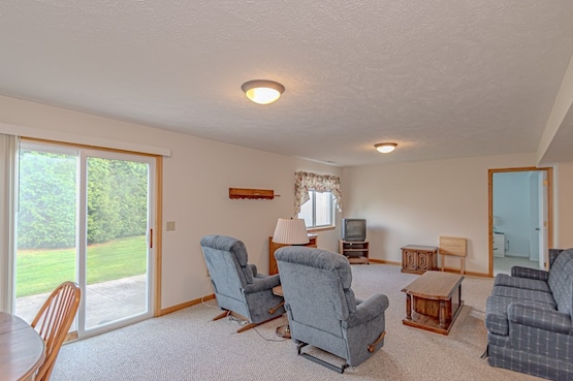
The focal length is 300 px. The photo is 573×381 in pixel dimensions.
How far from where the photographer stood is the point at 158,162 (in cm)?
391

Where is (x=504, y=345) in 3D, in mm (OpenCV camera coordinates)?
(1908, 1355, 2538)

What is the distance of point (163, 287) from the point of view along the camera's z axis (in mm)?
3897

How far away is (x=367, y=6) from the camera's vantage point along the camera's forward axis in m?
1.42

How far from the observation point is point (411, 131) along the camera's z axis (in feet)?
12.6

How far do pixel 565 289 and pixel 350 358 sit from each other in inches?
86.8

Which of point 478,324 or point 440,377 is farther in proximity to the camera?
point 478,324

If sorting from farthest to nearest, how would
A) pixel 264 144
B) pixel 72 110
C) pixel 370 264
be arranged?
pixel 370 264, pixel 264 144, pixel 72 110

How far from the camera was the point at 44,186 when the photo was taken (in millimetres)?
3057

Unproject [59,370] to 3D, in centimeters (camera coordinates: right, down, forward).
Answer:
(-194, 154, 262)

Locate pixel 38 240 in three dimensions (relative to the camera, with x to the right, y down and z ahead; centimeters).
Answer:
(-240, 48, 299)

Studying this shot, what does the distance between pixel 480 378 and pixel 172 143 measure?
4.14 meters

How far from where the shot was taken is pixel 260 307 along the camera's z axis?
346 centimetres

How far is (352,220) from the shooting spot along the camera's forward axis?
6.95 metres

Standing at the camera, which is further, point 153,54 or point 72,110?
point 72,110

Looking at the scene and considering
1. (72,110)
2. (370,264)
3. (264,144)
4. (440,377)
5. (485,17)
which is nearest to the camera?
(485,17)

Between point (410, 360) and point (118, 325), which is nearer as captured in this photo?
point (410, 360)

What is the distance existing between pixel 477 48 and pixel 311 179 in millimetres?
4803

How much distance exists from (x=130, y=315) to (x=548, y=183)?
6705 millimetres

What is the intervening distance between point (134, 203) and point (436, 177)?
572 centimetres

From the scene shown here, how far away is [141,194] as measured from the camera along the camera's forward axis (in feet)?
12.5

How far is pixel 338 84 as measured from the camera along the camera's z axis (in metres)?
2.38

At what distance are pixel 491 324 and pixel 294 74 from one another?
273cm
